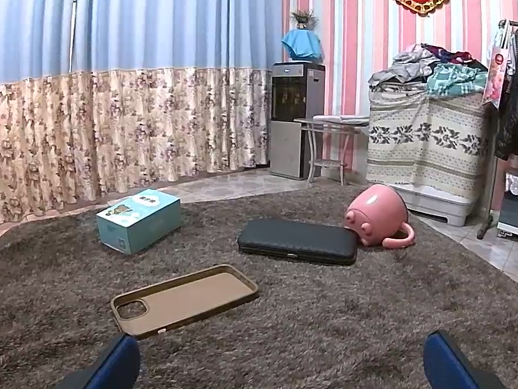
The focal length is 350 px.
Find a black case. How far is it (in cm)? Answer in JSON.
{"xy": [268, 237], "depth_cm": 46.1}
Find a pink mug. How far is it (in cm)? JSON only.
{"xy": [378, 214], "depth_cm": 46.0}
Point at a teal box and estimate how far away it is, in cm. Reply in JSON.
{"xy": [131, 224], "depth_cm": 42.1}
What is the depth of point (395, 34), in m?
2.295
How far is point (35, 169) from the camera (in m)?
1.851
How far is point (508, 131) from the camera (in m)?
1.533
